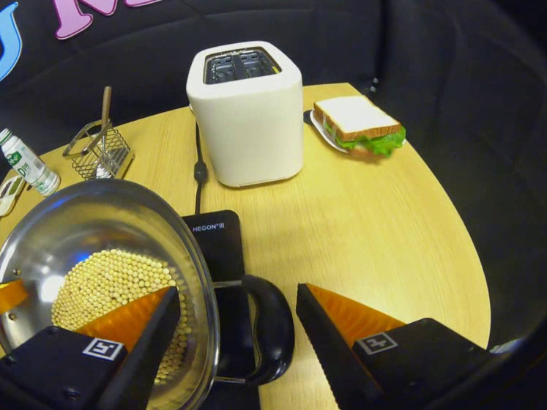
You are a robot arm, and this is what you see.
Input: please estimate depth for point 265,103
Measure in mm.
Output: about 204mm
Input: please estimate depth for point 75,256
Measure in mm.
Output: about 195mm
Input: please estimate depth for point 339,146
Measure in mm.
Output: about 325mm
